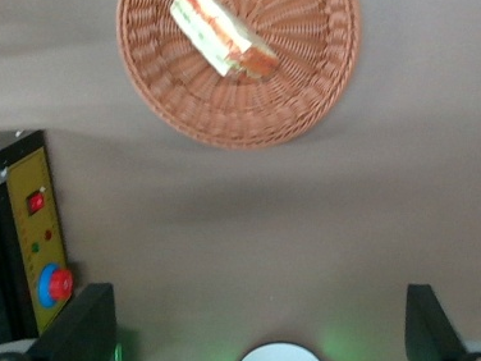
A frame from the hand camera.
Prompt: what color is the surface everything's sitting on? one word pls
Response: Gray

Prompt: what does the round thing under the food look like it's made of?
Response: It looks like woven wicker or rattan.

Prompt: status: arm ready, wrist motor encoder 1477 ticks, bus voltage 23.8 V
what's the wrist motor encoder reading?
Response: The wrist motor encoder reads 1477 ticks.

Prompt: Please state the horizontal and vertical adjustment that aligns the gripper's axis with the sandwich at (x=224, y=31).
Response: left: 70 mm / up: 99 mm

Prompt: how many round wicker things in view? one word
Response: One

